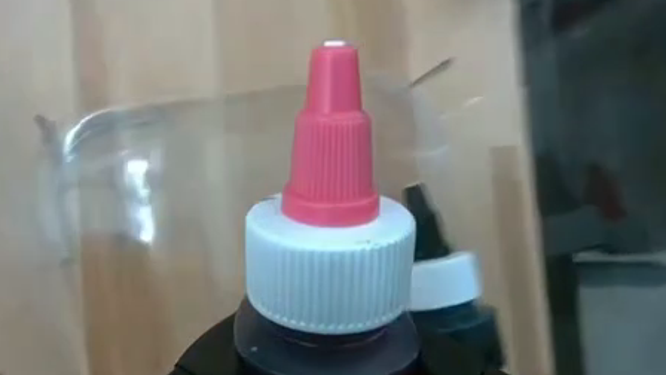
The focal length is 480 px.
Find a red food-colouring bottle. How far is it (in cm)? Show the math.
Pixel: (324, 332)
Opposite edges: (247, 270), (411, 270)
Size in pixels = 411 − 247 = 164 px
Physical size ≈ 2.6 cm
Depth = focal length × physical size ÷ size in pixels = 480 × 2.6 ÷ 164 = 7.6 cm
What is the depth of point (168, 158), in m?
0.142
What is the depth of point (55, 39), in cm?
13.3
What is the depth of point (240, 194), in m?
0.150
